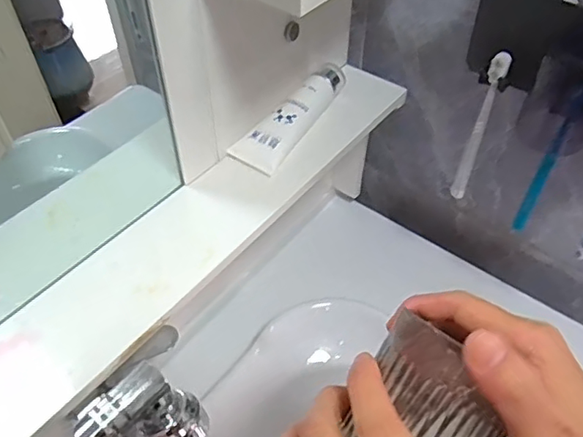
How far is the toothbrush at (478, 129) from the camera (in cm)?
58.0
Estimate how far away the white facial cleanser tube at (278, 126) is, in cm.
60.3
